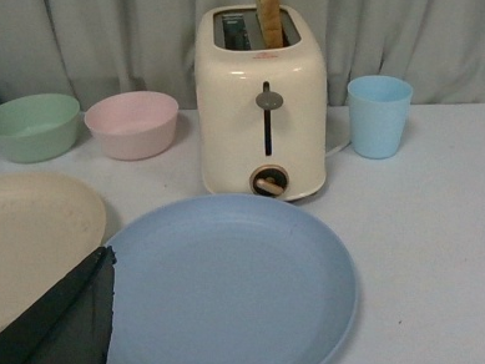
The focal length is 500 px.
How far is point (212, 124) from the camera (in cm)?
48.4
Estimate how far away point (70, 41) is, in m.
0.661
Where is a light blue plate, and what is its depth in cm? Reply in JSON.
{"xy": [237, 287], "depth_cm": 42.7}
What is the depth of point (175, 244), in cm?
46.9
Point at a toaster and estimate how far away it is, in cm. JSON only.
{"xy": [262, 97], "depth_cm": 44.5}
